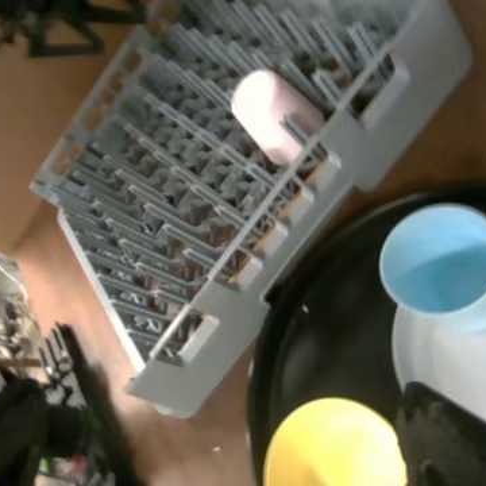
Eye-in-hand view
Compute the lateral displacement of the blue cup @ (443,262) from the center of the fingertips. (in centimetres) Around 17.2 centimetres to the right.
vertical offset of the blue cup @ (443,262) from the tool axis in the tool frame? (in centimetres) For the arm to point straight at the blue cup @ (443,262), its up/down shift in the end effector's frame is 8.4 centimetres down.
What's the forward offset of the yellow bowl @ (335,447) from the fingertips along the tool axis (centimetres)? Roughly 19.0 centimetres.
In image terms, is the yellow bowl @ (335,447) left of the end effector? no
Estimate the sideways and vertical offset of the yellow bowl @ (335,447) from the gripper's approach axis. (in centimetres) To line the gripper up with the yellow bowl @ (335,447) in its own frame, it should move 9.6 centimetres to the right and 23.7 centimetres down.
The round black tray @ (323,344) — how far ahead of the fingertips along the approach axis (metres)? 0.266 metres or so.
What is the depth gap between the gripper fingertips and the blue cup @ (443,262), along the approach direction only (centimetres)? About 23.1 centimetres along the axis.
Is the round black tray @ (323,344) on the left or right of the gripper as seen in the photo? The answer is right.
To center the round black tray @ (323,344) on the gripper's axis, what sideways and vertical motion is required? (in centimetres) It's 9.7 centimetres to the right and 19.0 centimetres down in the gripper's frame.
